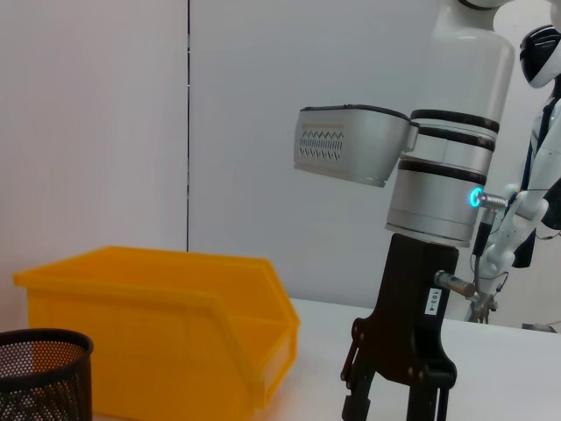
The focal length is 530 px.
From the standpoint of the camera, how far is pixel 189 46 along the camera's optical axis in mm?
863

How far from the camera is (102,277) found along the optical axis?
1.830 feet

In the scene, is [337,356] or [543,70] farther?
[543,70]

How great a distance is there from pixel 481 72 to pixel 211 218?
619mm

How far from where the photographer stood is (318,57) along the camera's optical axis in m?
0.80

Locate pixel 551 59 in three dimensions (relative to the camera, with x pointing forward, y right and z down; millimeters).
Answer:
(1810, 930, -517)

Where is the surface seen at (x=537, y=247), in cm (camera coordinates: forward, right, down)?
(223.2, 108.9, 14.4)

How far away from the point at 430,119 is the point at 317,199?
50.7cm

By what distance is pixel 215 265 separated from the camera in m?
0.54

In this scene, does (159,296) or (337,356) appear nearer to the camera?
(159,296)

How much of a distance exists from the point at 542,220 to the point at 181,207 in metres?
1.47

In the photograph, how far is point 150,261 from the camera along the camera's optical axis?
0.56 m

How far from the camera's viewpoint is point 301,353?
1.981ft

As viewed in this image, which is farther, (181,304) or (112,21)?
(112,21)

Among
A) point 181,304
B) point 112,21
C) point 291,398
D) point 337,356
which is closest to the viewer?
point 181,304

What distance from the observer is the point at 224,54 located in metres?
0.85

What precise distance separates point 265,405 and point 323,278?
432mm

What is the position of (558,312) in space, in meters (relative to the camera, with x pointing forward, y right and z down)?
(2.240, 1.180, 0.414)

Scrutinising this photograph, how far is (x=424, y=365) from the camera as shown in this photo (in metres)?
0.32

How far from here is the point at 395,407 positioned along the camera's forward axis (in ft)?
1.59

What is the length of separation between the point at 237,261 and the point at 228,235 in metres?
0.35

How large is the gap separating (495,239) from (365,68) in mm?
1206

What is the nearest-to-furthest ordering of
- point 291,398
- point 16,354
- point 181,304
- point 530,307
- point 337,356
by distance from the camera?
point 16,354, point 181,304, point 291,398, point 337,356, point 530,307
